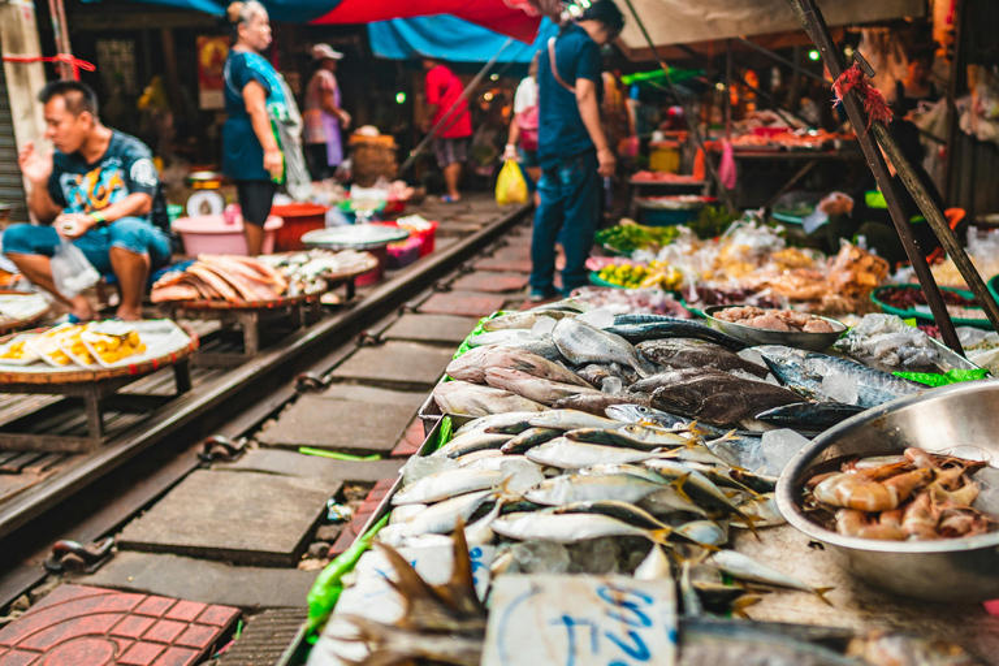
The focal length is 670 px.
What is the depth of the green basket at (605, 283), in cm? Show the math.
Edges: (589, 280), (626, 287)
Actual size ≈ 33.8 cm
Apparent size = sqrt((626 - 589)^2 + (287 - 280)^2) = 38 px
Depth = focal length * actual size / apparent size = 670 * 33.8 / 38 = 595.9 cm
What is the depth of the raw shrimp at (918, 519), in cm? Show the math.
Edges: (922, 492), (922, 540)
Actual size ≈ 10.8 cm
Apparent size = 540 - 492 = 48 px
Depth = focal length * actual size / apparent size = 670 * 10.8 / 48 = 150.8 cm
